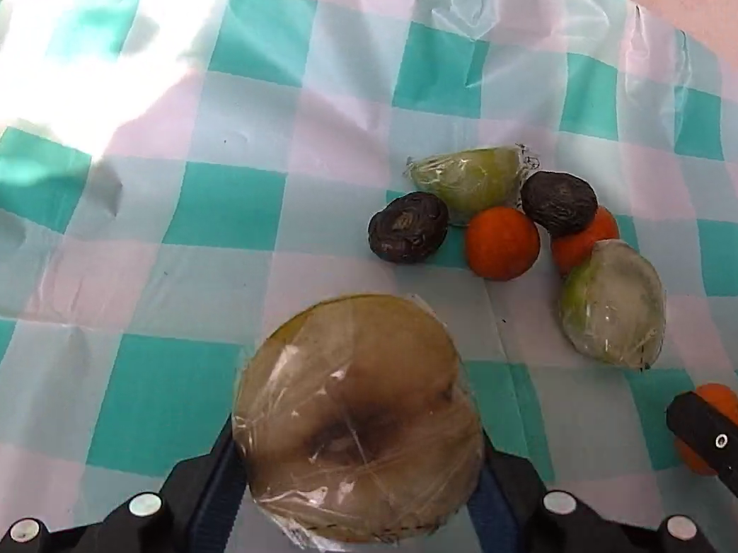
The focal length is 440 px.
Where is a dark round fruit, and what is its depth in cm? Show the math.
Pixel: (410, 228)
Edge pixels: (369, 227), (447, 227)
Size in pixels = 447 - 369 = 78 px
True size ≈ 3.7 cm
Distance = focal length · true size / size in pixels = 440 · 3.7 / 78 = 20.9 cm
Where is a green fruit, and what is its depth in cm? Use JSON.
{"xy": [613, 315], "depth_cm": 16.3}
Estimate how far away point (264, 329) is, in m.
0.170
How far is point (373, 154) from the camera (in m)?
0.240
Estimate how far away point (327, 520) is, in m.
0.085
